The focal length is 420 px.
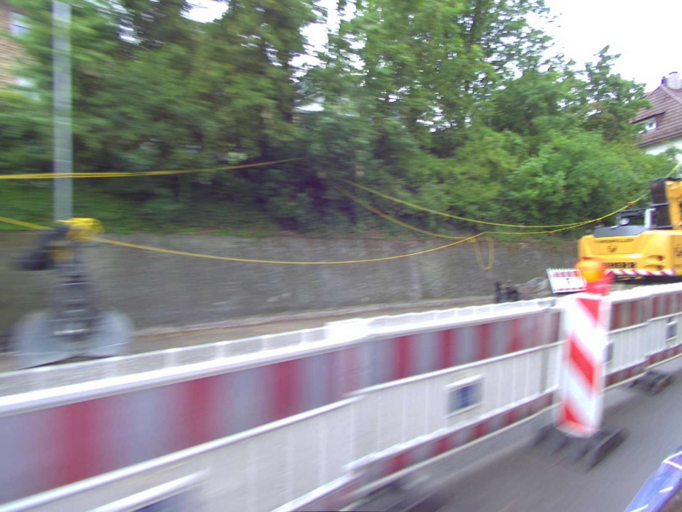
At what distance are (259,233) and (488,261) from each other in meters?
9.08

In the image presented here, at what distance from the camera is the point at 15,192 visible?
315 inches

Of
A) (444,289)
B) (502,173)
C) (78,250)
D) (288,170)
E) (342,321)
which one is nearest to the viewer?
(78,250)

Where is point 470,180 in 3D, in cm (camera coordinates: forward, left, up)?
(1561, -477, 269)

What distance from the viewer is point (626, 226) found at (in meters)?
11.6

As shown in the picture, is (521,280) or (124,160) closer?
(124,160)

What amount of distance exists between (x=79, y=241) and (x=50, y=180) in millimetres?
2497

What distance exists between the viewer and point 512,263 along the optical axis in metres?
16.5

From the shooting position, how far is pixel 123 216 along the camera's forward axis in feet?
29.8

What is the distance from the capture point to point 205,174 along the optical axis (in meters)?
9.60

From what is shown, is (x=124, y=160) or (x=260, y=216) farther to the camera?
(x=260, y=216)

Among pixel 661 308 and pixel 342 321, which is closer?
pixel 661 308

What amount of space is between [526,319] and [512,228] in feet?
20.5

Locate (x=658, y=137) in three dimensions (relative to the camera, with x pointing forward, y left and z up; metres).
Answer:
(32.48, -24.33, 8.76)

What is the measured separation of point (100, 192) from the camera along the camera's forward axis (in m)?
8.96

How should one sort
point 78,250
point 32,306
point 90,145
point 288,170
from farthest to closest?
point 288,170
point 90,145
point 78,250
point 32,306

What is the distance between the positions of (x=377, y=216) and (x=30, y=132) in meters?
9.26

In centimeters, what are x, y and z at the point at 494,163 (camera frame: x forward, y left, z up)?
(1611, -585, 340)

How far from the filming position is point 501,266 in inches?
637

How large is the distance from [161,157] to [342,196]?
552cm

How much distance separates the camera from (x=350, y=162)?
11785 mm

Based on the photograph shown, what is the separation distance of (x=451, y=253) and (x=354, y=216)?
13.3ft

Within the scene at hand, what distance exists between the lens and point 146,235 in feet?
30.1
